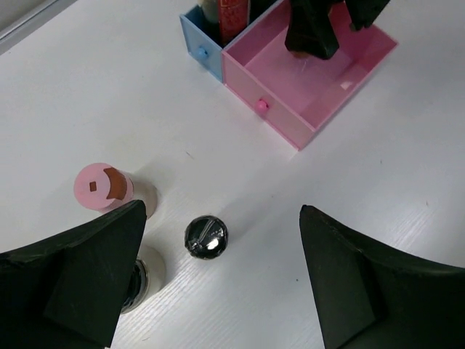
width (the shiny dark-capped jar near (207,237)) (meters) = 0.040
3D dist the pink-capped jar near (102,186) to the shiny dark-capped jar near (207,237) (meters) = 0.112
